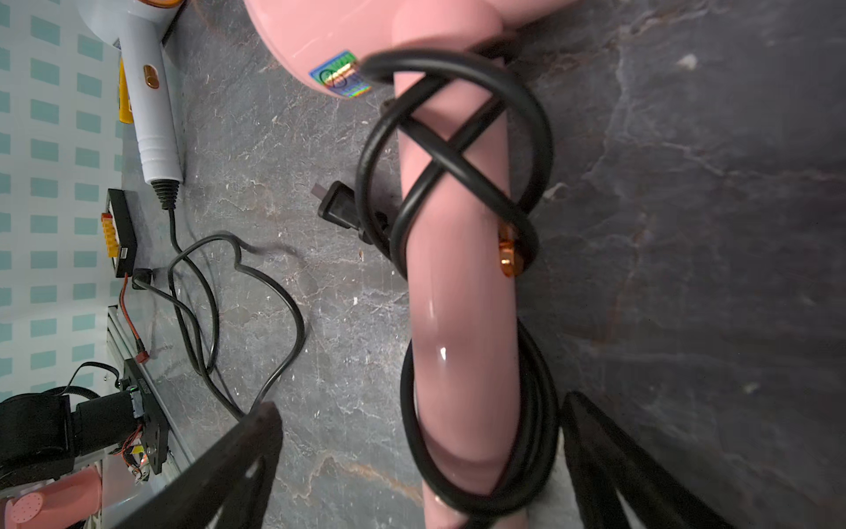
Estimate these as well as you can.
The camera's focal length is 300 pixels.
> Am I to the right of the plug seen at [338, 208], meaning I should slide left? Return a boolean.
True
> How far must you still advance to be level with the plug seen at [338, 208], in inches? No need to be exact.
3 in.
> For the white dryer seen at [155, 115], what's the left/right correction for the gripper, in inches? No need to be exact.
Left 11 in.
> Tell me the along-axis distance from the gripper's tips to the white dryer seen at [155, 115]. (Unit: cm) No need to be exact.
28 cm.
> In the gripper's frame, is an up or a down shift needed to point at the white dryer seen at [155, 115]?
Up.
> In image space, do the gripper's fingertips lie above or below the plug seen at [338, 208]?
Below.
